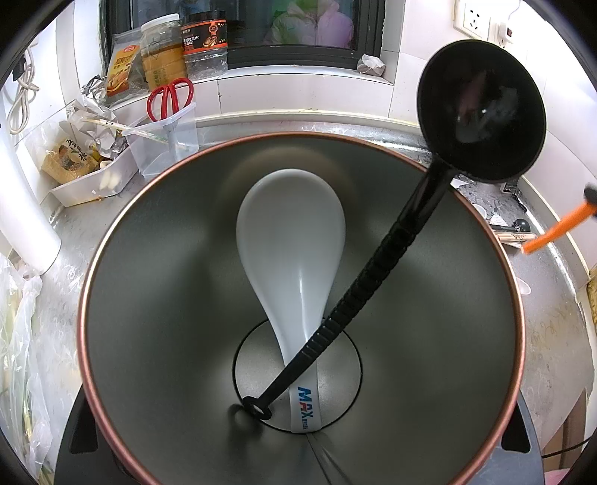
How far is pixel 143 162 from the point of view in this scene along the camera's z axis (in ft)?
0.87

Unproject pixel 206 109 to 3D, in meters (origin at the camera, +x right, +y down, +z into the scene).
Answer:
(-0.154, -0.245, 0.308)

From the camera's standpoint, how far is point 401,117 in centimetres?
33.7

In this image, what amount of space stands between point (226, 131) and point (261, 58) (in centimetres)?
17.5

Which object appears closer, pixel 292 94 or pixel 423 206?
pixel 423 206

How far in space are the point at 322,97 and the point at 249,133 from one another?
5.40 inches

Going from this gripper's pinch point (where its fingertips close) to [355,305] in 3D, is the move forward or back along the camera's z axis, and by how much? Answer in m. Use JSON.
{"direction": "back", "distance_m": 0.081}

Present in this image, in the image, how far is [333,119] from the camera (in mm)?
337

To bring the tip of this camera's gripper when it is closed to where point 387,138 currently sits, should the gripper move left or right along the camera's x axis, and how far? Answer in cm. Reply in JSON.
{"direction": "right", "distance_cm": 16.5}

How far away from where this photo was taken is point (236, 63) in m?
0.31

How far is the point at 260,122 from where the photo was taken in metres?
0.33

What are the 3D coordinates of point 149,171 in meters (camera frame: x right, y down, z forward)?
(-0.227, -0.126, 0.280)

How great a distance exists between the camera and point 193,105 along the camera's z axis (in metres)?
0.26

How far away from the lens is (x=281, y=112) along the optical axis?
32.5 cm

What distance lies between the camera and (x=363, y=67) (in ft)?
0.95

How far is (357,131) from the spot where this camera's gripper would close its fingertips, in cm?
35.1

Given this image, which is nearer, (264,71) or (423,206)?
(423,206)

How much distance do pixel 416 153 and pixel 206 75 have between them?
404 millimetres

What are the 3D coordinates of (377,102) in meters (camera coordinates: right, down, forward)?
(0.140, -0.265, 0.319)

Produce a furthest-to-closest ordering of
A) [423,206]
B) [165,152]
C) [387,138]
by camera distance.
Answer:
[387,138], [165,152], [423,206]

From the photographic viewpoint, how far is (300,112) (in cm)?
32.7

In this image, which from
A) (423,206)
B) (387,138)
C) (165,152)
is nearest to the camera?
(423,206)

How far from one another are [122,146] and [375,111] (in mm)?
426

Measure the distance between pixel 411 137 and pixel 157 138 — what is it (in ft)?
1.42

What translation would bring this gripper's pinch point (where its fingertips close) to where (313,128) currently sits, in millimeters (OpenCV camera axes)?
(26, -247, 214)

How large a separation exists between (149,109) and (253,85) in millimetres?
180
